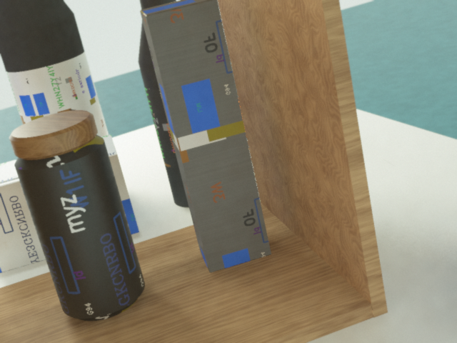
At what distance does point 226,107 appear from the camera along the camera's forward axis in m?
0.489

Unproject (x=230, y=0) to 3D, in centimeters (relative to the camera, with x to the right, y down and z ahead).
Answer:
(0.1, -12.5, 53.3)

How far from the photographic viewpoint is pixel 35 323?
50.9 centimetres

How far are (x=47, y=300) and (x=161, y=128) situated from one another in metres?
0.191

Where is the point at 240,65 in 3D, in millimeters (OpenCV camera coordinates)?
(9, -82, 559)

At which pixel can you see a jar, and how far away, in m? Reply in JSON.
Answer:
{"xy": [78, 214], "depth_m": 0.461}

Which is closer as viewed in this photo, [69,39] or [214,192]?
[214,192]

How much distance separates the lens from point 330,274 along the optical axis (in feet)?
1.593

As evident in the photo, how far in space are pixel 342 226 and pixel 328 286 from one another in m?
0.047

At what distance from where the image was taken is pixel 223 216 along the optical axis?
51.2cm

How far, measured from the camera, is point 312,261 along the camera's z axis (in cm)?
50.8

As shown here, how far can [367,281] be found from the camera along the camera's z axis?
43.8 cm

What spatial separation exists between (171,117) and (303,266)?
0.138 meters

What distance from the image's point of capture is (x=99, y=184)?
1.529ft

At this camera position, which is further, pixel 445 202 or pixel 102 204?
pixel 445 202

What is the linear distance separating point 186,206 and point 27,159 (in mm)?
238

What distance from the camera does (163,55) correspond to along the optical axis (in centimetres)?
46.9

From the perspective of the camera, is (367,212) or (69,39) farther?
(69,39)
